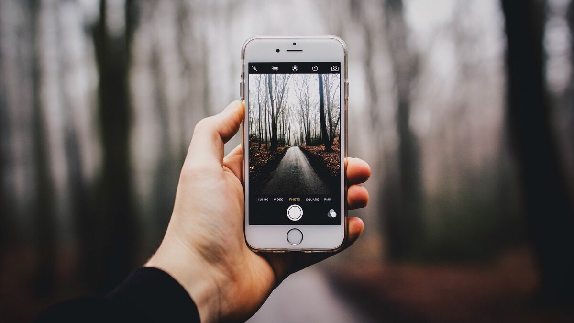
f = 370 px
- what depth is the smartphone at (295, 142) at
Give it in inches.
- about 9.6 in
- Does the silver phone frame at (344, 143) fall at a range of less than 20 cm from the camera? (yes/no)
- no
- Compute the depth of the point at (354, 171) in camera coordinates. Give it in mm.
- about 246 mm
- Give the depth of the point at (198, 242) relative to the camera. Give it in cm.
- about 20.8 cm
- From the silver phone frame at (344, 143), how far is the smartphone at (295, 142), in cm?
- about 3.2 cm
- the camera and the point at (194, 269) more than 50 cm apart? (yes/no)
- no
